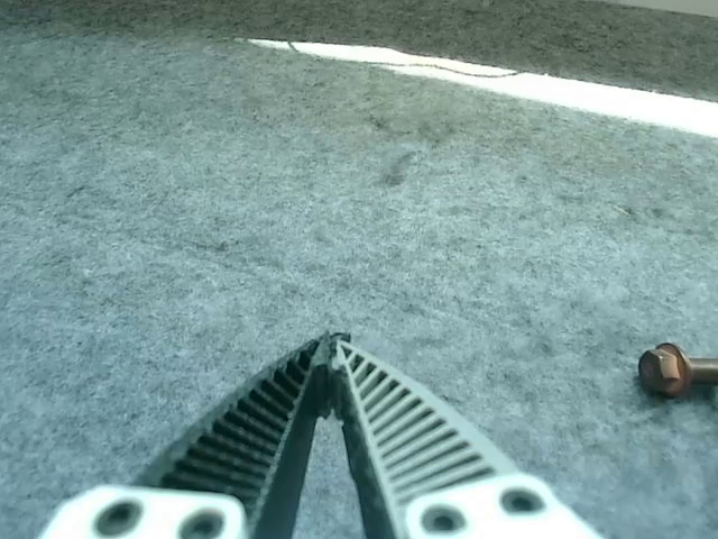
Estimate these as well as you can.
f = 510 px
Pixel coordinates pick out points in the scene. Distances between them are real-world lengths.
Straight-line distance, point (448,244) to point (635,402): 4 inches.
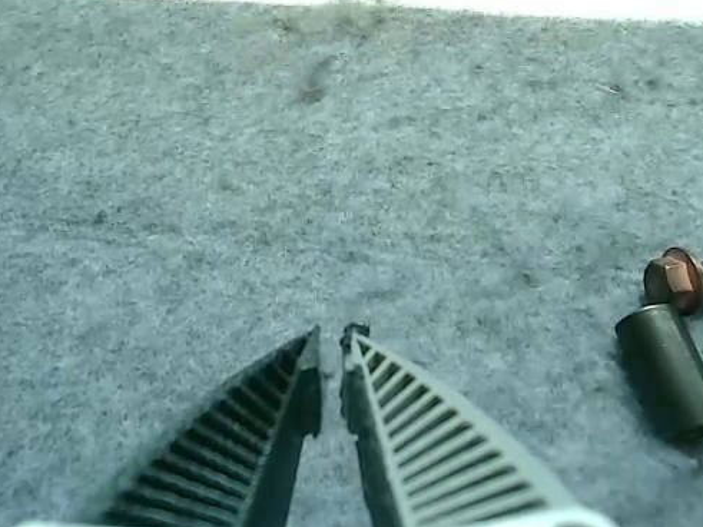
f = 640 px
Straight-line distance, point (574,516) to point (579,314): 5 inches.
